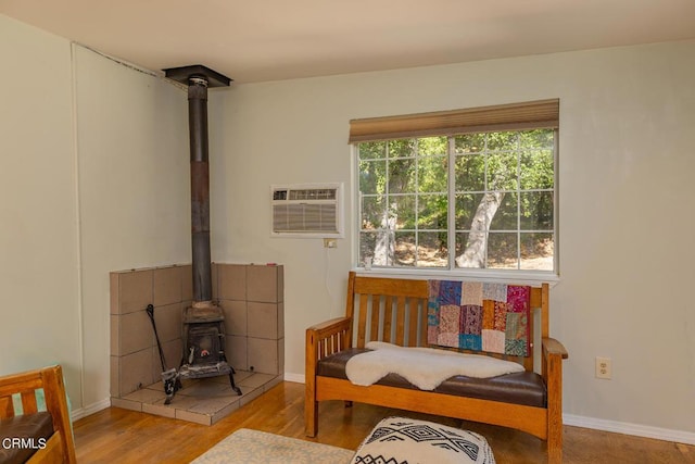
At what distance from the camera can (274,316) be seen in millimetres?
3545

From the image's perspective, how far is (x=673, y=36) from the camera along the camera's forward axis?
2.61 meters

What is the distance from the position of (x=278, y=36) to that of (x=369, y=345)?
1.95 metres

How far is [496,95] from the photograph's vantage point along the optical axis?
3.01 meters

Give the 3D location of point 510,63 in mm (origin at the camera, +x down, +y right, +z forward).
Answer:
(-1067, 1036, 2979)

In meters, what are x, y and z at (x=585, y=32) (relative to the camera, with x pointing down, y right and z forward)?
(-1.09, 1.30, 2.56)

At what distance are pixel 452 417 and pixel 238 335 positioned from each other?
1782mm

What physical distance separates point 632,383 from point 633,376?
0.13 ft

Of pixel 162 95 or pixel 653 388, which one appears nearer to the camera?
pixel 653 388

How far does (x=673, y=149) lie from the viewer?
8.77 ft

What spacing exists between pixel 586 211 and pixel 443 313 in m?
1.06

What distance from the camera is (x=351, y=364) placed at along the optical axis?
2.63 meters

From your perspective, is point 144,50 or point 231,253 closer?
point 144,50

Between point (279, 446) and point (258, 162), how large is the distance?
2050 millimetres

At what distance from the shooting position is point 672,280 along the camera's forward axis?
2680 millimetres

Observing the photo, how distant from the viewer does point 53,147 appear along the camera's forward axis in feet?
8.91

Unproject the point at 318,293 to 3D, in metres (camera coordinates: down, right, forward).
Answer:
(0.46, -0.21, 3.48)

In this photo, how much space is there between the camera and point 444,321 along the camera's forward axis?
2887mm

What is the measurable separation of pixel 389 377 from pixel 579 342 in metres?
1.22

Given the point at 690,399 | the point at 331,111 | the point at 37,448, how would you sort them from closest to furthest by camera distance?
the point at 37,448
the point at 690,399
the point at 331,111

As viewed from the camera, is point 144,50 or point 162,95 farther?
point 162,95

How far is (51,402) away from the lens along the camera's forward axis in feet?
6.77

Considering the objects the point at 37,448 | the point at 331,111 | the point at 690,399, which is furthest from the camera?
the point at 331,111
